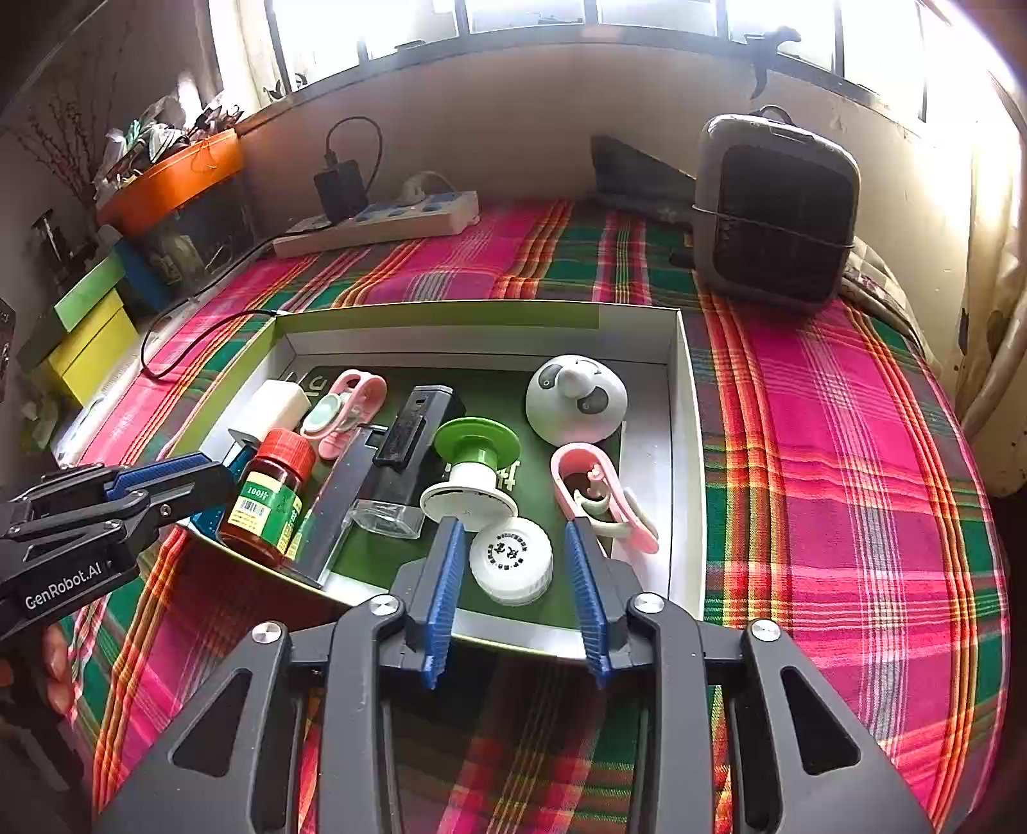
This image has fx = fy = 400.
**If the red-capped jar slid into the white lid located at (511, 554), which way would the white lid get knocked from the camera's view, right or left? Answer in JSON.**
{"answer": "right"}

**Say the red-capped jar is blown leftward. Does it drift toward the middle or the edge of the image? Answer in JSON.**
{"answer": "the edge"}

